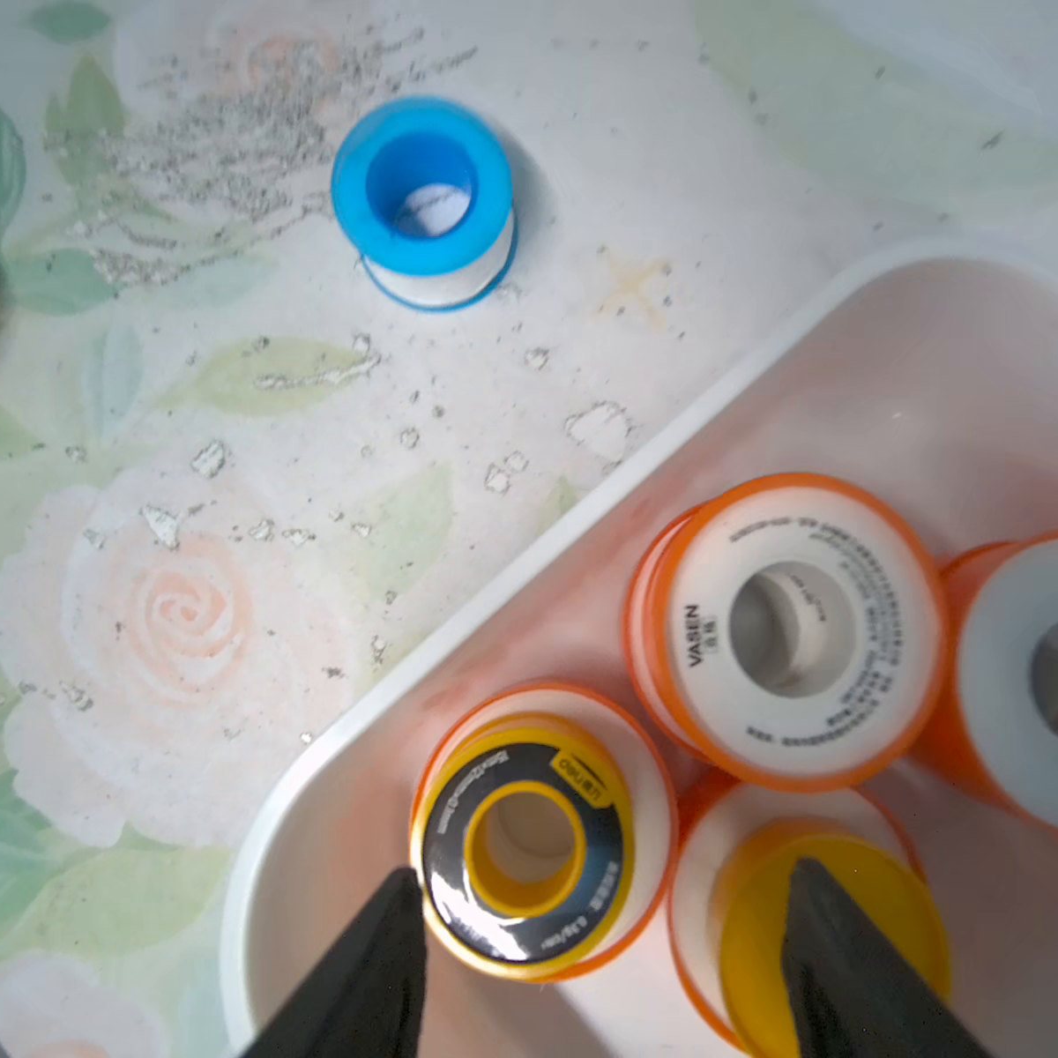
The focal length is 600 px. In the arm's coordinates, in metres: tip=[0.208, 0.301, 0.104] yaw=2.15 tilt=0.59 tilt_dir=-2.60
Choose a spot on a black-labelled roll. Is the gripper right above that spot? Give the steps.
Black-labelled roll: pixel (525, 834)
Where the gripper would land: (586, 801)
Error right in the image: about -0.017 m
Error up in the image: about -0.011 m
Image right, in the arm's axes = (cos(yaw), sin(yaw)) = (cos(2.15), sin(2.15)) = (-0.547, 0.837)
Image up, in the arm's axes = (-sin(yaw), cos(yaw)) = (-0.837, -0.547)
Move = error right * image right + error up * image up = -0.017 * (-0.547, 0.837) + (-0.011) * (-0.837, -0.547) = (0.019, -0.008) m
Target = tip + move = (0.208, 0.301) + (0.019, -0.008) = (0.227, 0.293) m
Distance to move = sqrt(0.019^2 + (-0.008)^2) = 0.021 m
Lined up (within 0.02 m)? 0.021 >= 0.02, so no
